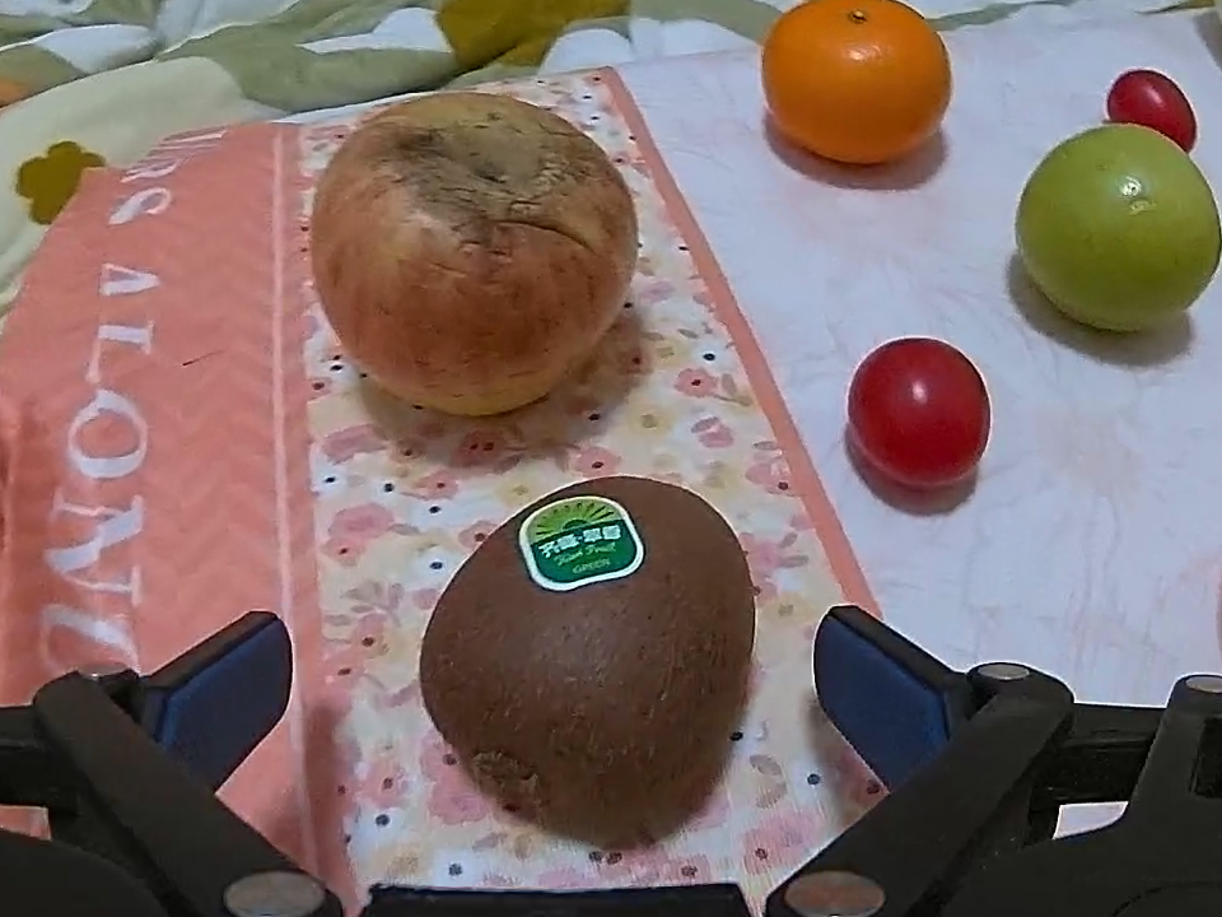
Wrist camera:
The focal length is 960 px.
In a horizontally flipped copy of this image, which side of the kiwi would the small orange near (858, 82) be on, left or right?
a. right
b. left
b.

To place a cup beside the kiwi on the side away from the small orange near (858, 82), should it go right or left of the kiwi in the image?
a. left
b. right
a.

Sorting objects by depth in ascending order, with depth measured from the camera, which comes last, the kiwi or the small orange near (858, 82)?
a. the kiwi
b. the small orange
b.

